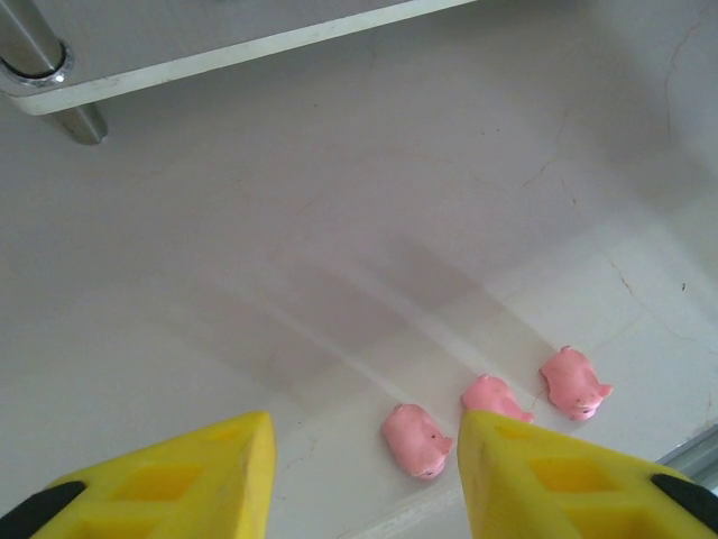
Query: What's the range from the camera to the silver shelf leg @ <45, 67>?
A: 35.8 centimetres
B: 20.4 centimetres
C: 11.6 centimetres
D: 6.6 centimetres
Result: B
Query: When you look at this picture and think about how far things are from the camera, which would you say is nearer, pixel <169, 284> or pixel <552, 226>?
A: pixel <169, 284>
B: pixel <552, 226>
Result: A
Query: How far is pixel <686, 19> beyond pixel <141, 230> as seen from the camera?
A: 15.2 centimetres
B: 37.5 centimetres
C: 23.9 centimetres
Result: A
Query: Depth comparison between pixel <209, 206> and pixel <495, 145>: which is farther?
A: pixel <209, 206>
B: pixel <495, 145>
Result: B
